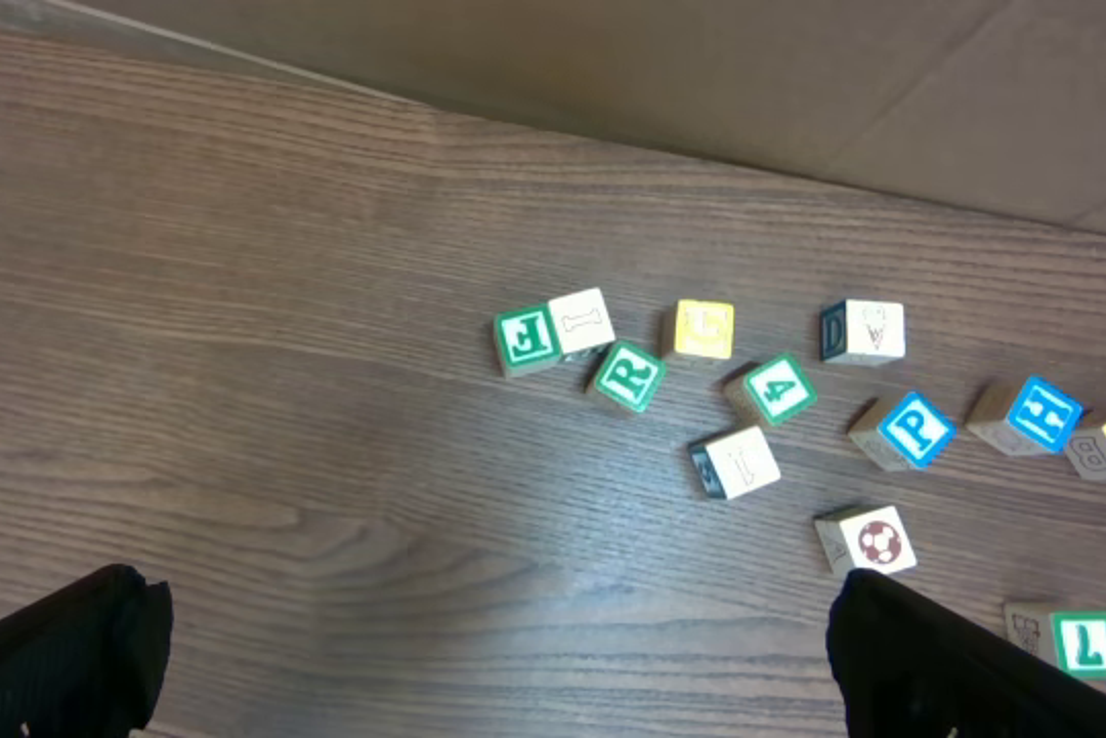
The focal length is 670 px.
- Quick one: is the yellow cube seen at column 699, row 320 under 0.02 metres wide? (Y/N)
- N
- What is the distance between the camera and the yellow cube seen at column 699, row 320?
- 0.356 metres
